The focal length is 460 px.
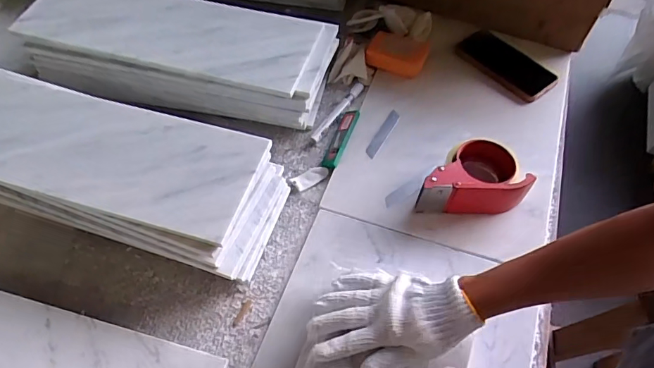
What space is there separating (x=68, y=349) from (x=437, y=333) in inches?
16.45

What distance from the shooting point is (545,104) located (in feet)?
2.437

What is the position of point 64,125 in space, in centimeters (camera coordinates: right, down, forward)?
(-33.9, -7.4, 58.4)

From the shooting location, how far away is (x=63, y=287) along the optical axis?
57.3 cm

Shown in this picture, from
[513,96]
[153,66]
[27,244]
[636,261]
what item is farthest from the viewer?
[513,96]

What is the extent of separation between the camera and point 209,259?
19.73 inches

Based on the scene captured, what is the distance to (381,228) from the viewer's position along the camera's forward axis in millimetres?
624

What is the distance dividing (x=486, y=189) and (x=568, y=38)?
0.357 m

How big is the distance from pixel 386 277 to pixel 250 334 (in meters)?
0.184

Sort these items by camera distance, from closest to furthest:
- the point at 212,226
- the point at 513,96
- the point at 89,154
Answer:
the point at 212,226 → the point at 89,154 → the point at 513,96

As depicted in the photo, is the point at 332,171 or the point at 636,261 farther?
the point at 332,171

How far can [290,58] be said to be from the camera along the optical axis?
0.676m

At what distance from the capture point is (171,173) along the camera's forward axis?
1.783 feet

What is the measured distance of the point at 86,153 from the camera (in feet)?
1.811

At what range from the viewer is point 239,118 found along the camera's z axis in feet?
2.412

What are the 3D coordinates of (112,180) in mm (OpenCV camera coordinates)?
(-254, -3, 532)

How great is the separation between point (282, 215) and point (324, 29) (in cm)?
29.3

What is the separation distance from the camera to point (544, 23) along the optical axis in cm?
78.0

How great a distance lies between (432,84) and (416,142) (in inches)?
4.76

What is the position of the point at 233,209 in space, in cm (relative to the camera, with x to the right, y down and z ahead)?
(-10.7, 3.0, 51.2)

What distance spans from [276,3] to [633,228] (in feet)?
2.513

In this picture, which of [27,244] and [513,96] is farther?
[513,96]
